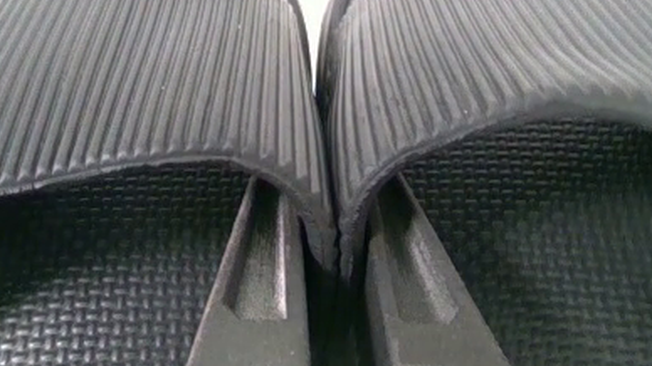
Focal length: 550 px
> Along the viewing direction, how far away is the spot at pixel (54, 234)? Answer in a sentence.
From the viewpoint of this photo, the spot at pixel (54, 234) is 0.105 m away.
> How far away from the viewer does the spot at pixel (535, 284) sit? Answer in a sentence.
The spot at pixel (535, 284) appears at a camera distance of 0.111 m.
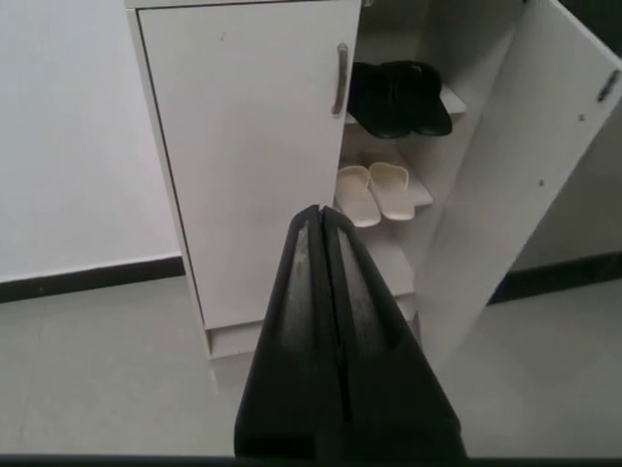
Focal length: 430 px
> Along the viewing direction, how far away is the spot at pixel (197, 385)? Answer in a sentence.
From the viewpoint of this photo, the spot at pixel (197, 385) is 1.067 m away.
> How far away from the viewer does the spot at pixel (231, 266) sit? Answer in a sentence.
The spot at pixel (231, 266) appears at a camera distance of 0.843 m.
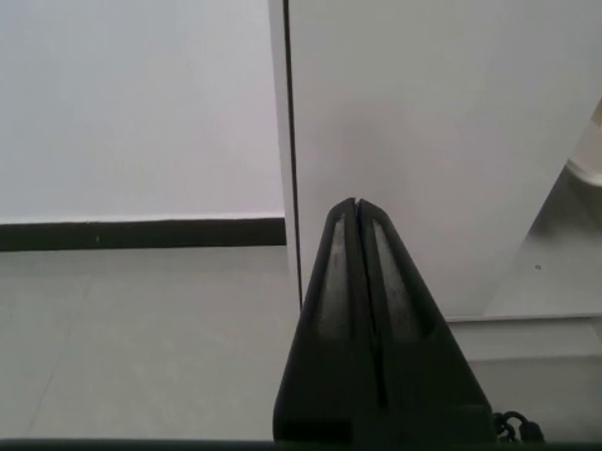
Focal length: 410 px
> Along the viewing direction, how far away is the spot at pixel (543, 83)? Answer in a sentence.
From the viewpoint of this photo, the spot at pixel (543, 83) is 0.338 m away.
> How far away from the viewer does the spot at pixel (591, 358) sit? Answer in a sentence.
The spot at pixel (591, 358) appears at a camera distance of 0.743 m.
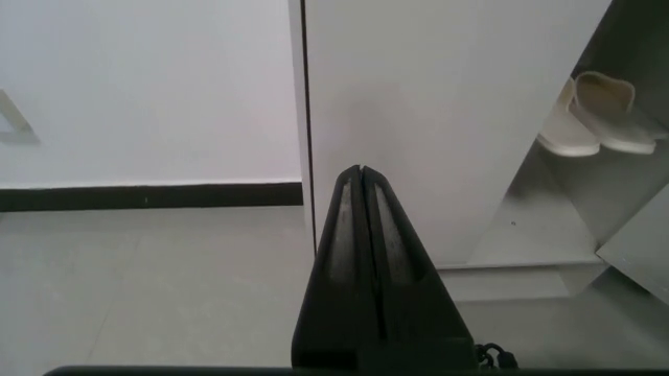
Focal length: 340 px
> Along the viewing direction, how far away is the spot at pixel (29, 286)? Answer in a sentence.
From the viewpoint of this photo, the spot at pixel (29, 286) is 0.766 m away.
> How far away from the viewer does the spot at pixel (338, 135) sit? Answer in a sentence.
The spot at pixel (338, 135) appears at a camera distance of 0.387 m.
